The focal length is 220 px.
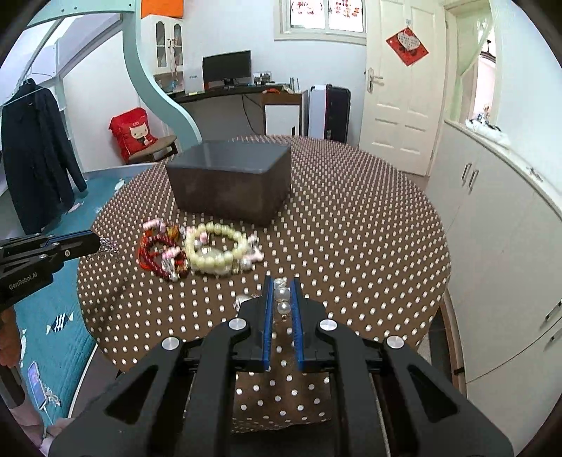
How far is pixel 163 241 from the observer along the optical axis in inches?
8.87

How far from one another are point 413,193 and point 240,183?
10.89 inches

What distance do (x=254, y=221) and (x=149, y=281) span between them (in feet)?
0.444

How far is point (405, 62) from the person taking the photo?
129.8 cm

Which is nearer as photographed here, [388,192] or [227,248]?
[227,248]

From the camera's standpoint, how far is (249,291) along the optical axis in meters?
0.182

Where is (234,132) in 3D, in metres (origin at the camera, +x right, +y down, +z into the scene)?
(-0.529, -1.093, 2.251)

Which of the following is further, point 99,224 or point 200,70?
point 200,70

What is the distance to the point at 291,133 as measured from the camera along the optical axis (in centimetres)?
156.6

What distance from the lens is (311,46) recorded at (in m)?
1.506

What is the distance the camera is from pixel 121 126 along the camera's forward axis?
128.1 centimetres

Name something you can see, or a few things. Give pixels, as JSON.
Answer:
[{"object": "chain", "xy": [106, 245]}, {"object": "pearl bracelet", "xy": [281, 298]}]

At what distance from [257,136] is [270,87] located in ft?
4.104

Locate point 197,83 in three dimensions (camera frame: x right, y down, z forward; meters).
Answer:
(-0.905, -1.576, 1.834)

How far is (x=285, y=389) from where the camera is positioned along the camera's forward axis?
4.59 inches

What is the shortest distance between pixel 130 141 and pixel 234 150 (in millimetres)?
1763

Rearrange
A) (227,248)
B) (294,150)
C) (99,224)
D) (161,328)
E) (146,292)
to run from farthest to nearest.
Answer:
(294,150)
(99,224)
(227,248)
(146,292)
(161,328)

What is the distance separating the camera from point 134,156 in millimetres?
1432
